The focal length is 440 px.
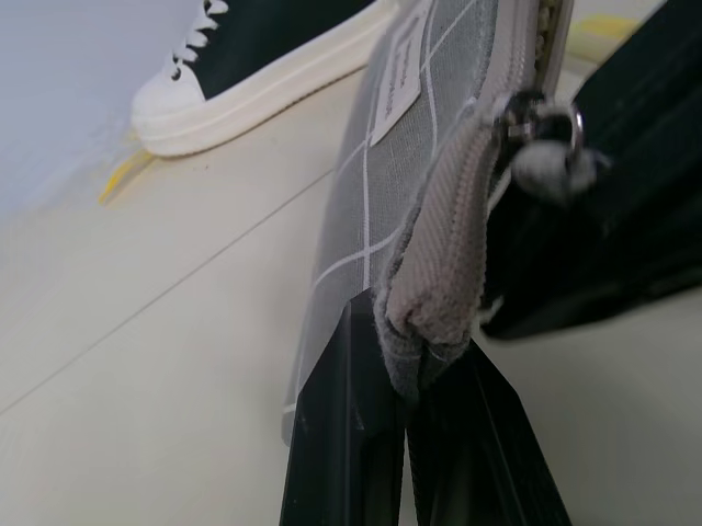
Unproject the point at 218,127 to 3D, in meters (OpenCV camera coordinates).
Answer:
(-0.115, -0.119, 0.375)

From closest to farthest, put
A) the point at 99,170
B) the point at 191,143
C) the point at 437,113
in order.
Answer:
1. the point at 437,113
2. the point at 191,143
3. the point at 99,170

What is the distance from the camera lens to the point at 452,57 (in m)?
0.101

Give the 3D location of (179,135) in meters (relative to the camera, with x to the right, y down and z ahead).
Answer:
(-0.152, -0.115, 0.380)

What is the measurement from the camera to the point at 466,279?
0.058 meters

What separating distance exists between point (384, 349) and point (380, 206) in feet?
0.194

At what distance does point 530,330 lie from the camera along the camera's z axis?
0.068 meters

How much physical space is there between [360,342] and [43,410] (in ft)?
0.763

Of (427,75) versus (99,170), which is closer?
(427,75)

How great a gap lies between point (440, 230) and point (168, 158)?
1.387ft

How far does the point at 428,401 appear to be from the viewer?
2.45 inches

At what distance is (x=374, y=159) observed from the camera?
0.125 m

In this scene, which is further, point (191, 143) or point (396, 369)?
point (191, 143)

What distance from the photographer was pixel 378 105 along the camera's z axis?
0.134 metres

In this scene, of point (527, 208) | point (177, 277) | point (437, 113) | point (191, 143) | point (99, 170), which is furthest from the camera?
point (99, 170)

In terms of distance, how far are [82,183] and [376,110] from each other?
0.459 meters

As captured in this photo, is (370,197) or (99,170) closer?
(370,197)

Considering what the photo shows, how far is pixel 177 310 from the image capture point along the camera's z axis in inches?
9.23

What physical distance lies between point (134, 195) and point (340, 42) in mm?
225

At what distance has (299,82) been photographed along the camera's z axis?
36.8 centimetres

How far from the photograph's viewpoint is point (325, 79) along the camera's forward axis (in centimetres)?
37.1

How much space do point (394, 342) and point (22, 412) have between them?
0.837 ft

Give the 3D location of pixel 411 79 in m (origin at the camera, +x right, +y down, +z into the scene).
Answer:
(0.017, -0.052, 0.121)
